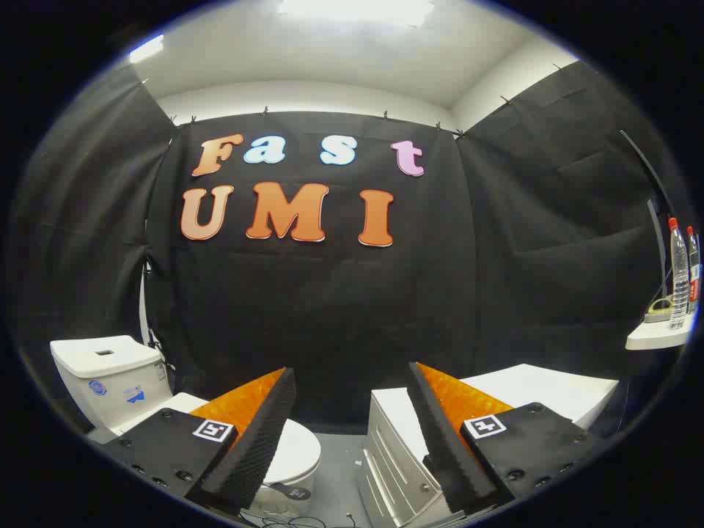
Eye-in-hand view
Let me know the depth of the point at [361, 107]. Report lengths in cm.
138.8
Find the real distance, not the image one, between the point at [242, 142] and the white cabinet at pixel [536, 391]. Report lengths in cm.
185.0
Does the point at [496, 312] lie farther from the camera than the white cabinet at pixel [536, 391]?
Yes
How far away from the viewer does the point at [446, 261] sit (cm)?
122.3
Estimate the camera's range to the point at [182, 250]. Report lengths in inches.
42.6
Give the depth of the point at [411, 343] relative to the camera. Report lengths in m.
1.155
